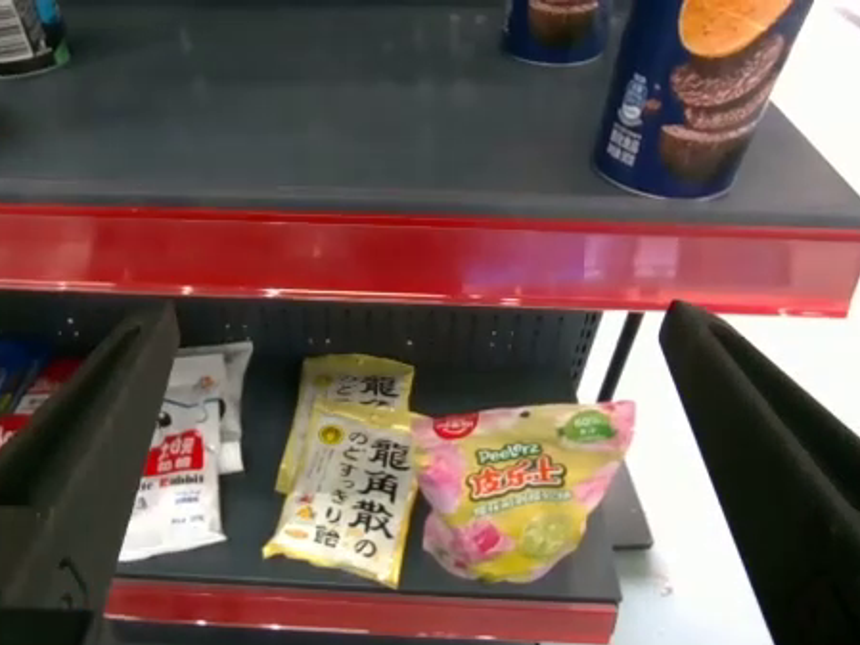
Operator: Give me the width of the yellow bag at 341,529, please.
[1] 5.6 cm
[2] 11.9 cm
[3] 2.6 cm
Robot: [2]
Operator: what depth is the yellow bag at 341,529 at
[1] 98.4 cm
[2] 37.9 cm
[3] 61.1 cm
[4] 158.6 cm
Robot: [3]
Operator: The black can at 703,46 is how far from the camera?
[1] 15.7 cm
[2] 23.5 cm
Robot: [2]
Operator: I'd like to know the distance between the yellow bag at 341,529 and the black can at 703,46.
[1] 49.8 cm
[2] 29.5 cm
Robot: [1]
